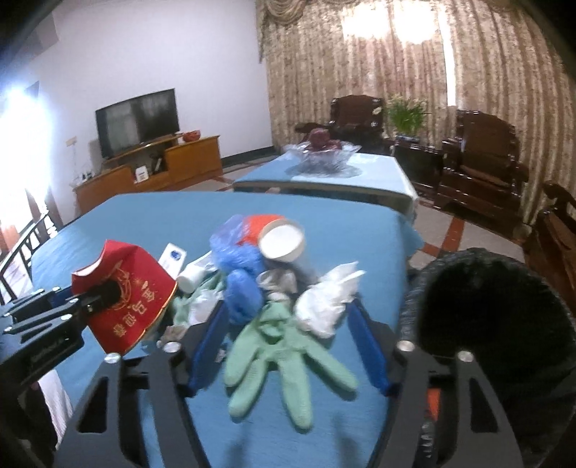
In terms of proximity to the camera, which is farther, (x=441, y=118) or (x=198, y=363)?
(x=441, y=118)

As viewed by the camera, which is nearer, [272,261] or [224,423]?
[224,423]

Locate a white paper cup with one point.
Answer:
[283,239]

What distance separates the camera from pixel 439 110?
5.433 ft

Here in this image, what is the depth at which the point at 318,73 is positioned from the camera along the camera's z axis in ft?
8.300

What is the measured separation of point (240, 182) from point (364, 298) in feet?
1.988

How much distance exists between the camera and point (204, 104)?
2.681 m

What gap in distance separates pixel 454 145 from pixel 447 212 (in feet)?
1.922

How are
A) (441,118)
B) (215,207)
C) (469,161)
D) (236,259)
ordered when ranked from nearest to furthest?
(236,259), (215,207), (469,161), (441,118)

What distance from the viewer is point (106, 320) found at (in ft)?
0.396

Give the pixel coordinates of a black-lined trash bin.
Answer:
(493, 317)

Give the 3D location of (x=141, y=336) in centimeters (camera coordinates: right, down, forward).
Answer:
(-12.1, 7.5, 14.2)

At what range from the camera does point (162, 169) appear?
257.4 centimetres

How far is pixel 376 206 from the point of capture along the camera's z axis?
0.468 meters

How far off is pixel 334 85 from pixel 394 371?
3372 millimetres

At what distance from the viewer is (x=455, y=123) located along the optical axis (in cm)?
159.6

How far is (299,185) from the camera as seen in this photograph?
0.644m

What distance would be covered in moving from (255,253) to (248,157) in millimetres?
3811

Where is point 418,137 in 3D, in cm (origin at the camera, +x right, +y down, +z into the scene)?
(127.9, -105.9, 170.8)

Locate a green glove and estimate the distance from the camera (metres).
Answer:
[281,353], 0.179 metres
